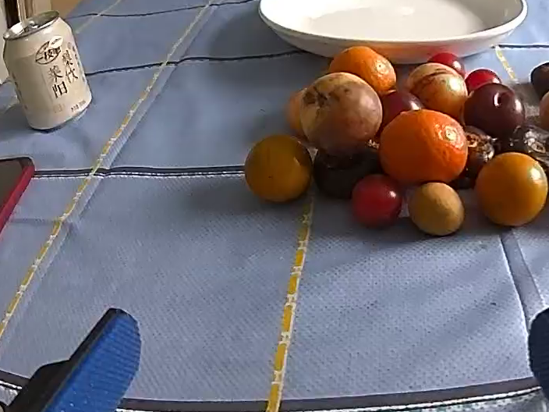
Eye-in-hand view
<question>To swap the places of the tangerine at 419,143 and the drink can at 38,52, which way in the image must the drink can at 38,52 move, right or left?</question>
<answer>right</answer>
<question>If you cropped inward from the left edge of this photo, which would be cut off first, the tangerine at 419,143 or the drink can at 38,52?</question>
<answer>the drink can</answer>
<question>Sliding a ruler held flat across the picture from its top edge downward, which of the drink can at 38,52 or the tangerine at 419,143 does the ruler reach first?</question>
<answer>the drink can</answer>
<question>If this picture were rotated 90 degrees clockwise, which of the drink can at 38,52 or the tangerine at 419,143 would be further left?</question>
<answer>the tangerine</answer>
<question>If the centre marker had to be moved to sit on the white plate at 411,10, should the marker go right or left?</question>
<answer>right</answer>
